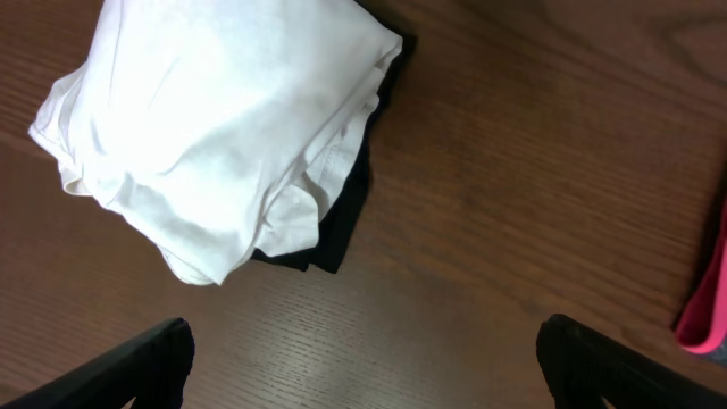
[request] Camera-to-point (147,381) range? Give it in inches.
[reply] 3
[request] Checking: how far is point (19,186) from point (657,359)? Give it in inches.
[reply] 21
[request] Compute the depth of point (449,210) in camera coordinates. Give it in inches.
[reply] 12
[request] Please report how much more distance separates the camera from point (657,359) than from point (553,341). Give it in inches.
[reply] 8
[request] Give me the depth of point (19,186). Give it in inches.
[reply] 12
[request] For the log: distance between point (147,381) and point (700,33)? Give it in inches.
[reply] 16
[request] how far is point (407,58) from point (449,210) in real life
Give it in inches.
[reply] 5
